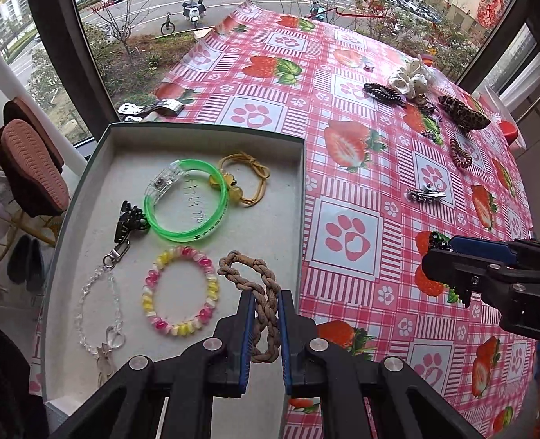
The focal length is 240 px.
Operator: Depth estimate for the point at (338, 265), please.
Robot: 21.1 centimetres
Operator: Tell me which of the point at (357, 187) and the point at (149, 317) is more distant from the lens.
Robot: the point at (357, 187)
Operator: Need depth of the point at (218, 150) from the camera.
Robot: 23.5 centimetres
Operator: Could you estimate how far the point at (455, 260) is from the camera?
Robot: 10.4 centimetres
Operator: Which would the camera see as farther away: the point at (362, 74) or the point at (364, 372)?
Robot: the point at (362, 74)
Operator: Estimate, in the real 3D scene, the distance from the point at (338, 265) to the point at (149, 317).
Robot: 17.0 centimetres
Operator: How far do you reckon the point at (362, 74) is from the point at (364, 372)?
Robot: 44.4 centimetres
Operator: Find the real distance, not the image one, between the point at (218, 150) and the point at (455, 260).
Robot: 22.3 centimetres
